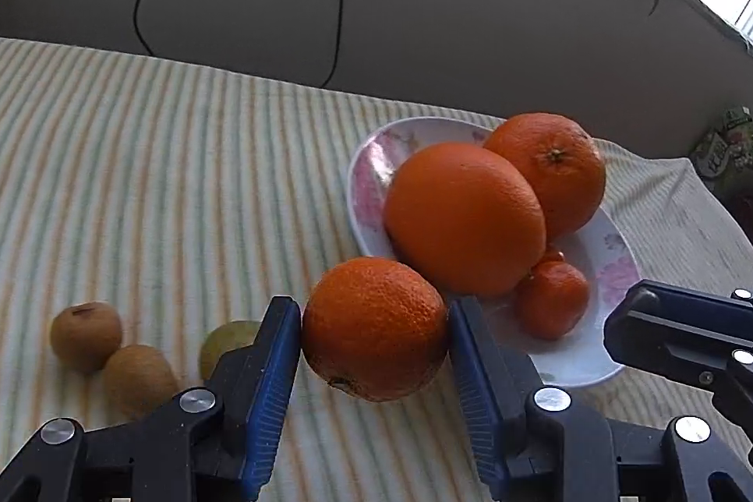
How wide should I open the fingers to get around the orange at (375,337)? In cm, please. 4 centimetres
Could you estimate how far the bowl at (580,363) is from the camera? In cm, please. 19 centimetres
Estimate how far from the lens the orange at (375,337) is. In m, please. 0.10 metres
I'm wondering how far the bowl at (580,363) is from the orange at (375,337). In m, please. 0.14 metres
